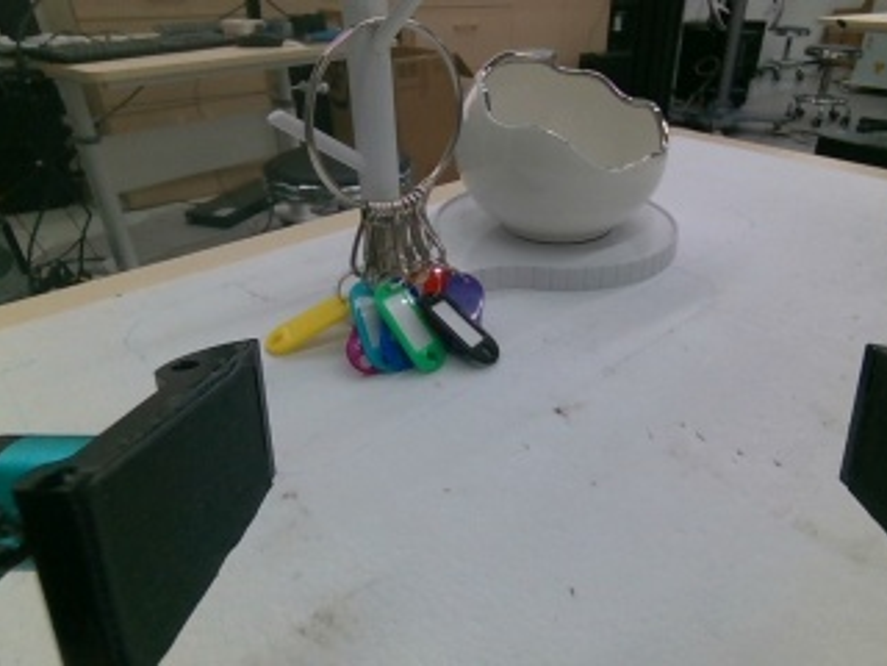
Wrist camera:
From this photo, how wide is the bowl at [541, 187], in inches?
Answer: Around 4.8 inches
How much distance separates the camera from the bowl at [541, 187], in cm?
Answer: Around 34.1 centimetres
